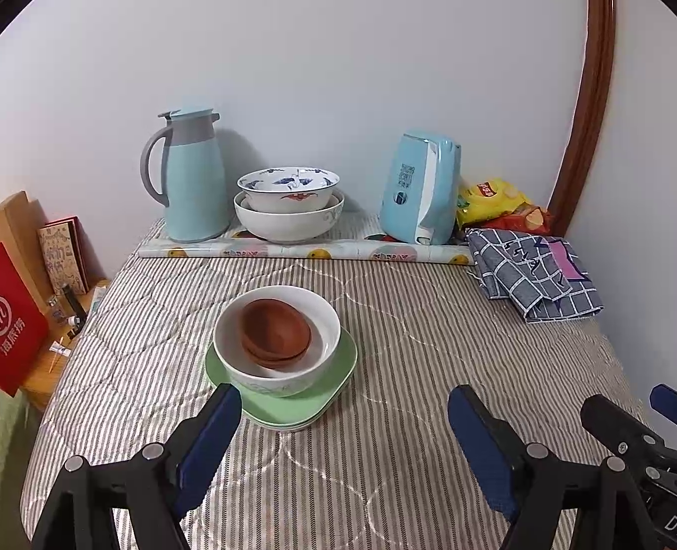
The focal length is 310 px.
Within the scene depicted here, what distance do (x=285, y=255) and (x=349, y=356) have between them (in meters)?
0.24

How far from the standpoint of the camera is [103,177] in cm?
54.8

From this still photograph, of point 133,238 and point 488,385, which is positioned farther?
point 133,238

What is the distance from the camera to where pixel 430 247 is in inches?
20.23

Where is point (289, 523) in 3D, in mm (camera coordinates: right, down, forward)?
(-44, 209, 196)

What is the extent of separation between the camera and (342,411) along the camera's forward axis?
29.4cm

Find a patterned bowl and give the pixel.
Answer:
(290, 187)

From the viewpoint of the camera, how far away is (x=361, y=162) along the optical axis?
614mm

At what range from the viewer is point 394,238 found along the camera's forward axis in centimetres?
58.3

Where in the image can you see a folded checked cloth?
(534, 278)

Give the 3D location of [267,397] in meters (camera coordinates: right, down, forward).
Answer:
(-0.072, 0.121, 0.283)

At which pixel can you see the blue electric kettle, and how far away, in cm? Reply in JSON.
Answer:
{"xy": [422, 189], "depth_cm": 49.7}

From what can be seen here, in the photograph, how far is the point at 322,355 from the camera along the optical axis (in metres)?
0.29

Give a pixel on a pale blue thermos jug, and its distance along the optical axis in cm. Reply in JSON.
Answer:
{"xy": [195, 173], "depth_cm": 46.3}

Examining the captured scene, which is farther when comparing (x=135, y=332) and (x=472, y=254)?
(x=472, y=254)

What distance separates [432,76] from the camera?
1.673ft

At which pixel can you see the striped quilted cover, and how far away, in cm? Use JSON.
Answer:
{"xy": [399, 349], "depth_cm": 36.7}

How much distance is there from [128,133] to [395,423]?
0.74 m

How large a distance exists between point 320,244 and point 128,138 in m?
0.50

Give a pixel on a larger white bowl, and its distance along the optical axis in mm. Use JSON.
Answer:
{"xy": [290, 223], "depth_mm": 465}

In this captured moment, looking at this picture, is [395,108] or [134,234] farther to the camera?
[134,234]

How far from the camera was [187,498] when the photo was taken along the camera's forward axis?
0.196ft

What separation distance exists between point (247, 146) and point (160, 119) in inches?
8.21
